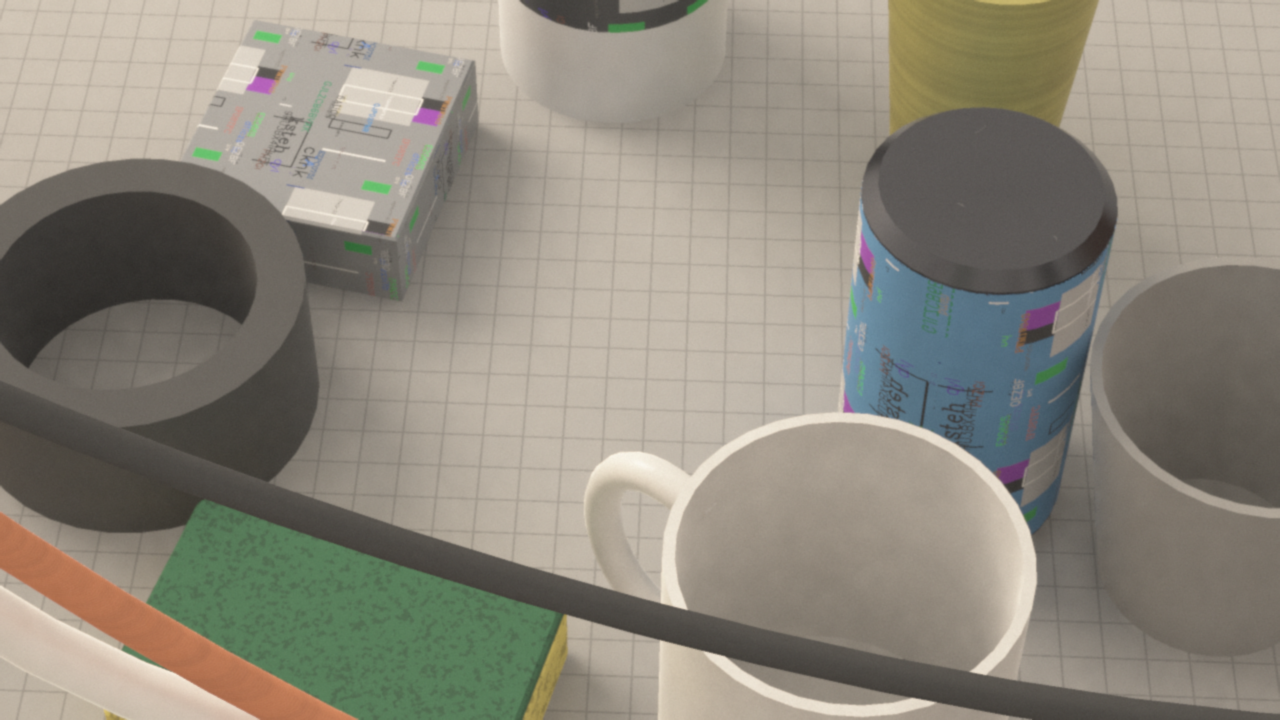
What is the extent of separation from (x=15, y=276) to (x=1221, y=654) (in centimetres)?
36.1

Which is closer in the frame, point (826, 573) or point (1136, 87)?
point (826, 573)

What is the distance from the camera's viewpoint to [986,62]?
0.75m

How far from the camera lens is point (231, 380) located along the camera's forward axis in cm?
72.2

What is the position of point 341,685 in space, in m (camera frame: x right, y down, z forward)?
(-0.078, 0.085, 0.680)

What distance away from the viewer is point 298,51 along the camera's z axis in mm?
836

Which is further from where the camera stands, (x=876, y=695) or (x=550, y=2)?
(x=550, y=2)

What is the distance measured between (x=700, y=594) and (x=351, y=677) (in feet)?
0.31

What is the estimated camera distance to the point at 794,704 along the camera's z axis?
596 millimetres

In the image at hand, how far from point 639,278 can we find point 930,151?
157mm

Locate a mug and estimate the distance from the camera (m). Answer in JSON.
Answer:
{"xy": [826, 562], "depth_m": 0.695}

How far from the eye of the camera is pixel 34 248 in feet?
2.51

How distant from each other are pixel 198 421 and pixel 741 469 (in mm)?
162

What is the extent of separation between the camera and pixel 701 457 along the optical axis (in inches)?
30.20

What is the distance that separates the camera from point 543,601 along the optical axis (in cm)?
39.0

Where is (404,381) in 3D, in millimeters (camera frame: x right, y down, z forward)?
(-71, 6, 785)

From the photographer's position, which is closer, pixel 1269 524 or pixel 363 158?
pixel 1269 524

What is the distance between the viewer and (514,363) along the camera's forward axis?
0.79 meters

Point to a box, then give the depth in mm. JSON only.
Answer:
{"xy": [343, 146], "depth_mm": 808}
